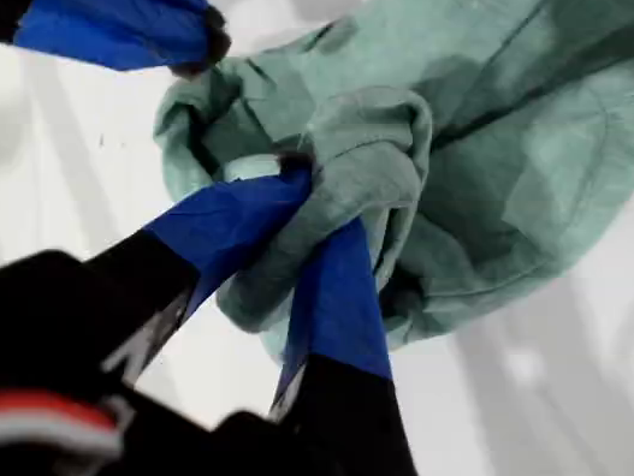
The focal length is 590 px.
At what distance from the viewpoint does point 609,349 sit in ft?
0.838

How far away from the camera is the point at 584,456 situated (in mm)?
264

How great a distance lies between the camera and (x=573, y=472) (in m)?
0.267

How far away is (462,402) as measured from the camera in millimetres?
291

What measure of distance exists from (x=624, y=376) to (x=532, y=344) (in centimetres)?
3.8

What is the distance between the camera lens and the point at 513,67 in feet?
0.782

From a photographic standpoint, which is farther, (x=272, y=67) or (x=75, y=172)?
(x=75, y=172)

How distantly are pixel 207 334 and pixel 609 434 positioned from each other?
0.230 meters

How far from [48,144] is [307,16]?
23.8 cm

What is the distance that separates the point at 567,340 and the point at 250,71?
20.5 cm

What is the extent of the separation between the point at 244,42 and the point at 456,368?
215 mm

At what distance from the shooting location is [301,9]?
1.051 feet

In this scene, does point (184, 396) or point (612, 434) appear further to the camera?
point (184, 396)

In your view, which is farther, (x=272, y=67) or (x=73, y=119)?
(x=73, y=119)

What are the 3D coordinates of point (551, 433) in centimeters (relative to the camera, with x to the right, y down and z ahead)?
(10.6, 8.9, 27.1)

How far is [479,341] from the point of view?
0.285m

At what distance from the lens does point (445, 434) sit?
0.295 metres

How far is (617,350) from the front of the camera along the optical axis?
0.832 feet

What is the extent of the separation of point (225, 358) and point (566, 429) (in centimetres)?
19.7

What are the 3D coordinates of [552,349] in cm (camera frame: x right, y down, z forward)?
(10.6, 5.0, 26.8)

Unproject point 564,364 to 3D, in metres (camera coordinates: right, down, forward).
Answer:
(0.110, 0.057, 0.265)
